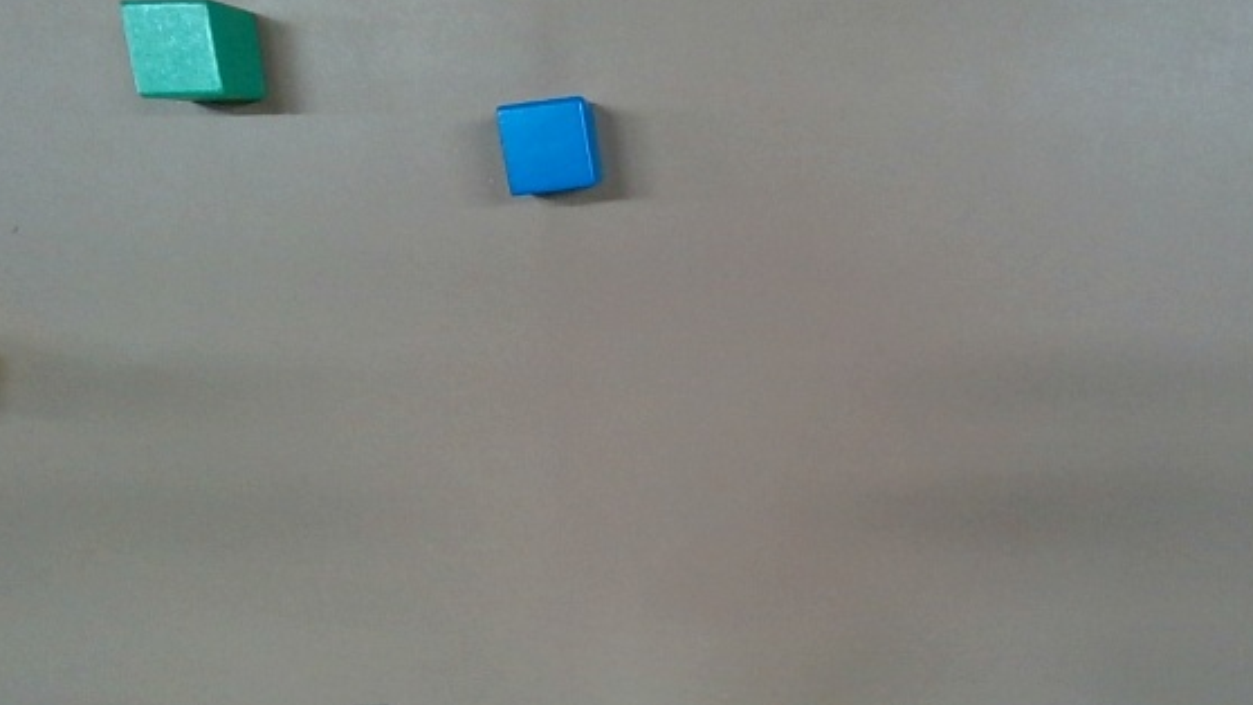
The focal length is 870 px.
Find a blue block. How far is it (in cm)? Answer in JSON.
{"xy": [546, 135], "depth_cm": 48.9}
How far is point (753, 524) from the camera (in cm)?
60.8
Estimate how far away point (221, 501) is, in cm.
60.2
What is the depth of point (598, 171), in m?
0.500
